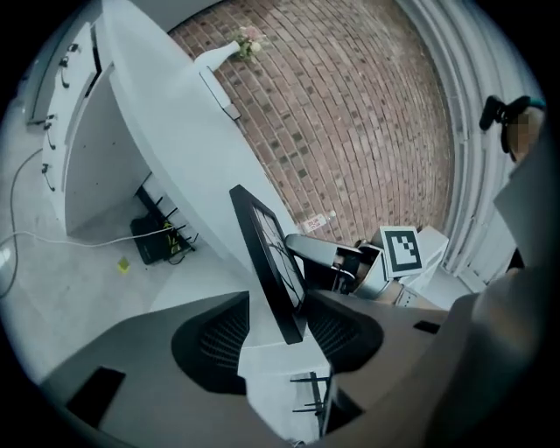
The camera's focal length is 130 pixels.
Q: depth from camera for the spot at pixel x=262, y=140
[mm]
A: 588
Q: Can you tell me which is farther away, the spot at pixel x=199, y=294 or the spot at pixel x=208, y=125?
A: spot at pixel x=199, y=294
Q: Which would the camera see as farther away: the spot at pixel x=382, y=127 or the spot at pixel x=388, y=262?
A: spot at pixel x=382, y=127
